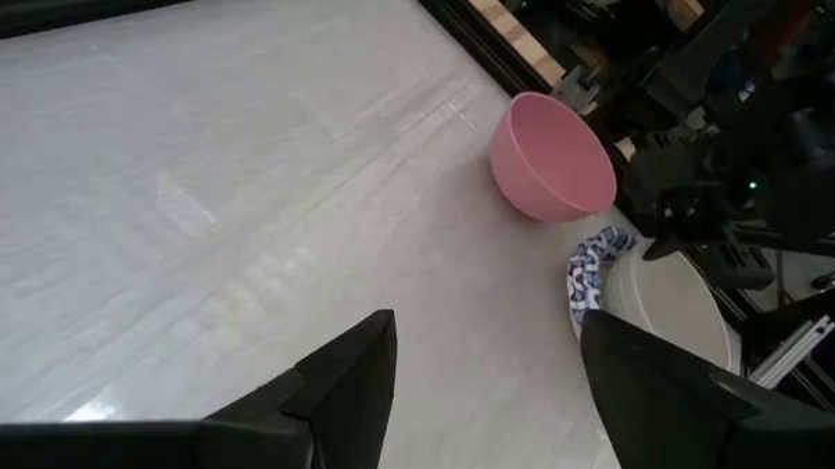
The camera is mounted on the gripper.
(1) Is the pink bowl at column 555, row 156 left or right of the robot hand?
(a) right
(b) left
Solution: a
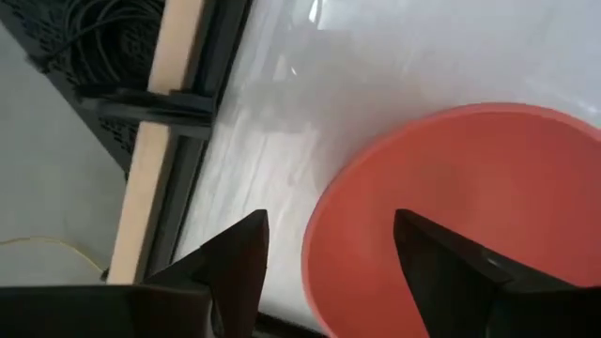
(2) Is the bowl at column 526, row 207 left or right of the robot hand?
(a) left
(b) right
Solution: b
